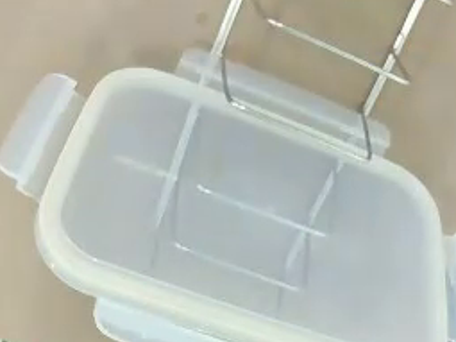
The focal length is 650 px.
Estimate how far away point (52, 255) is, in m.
0.231
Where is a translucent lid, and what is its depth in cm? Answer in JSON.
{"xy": [197, 212], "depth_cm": 27.1}
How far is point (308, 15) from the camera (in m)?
0.336
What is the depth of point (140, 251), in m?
0.243
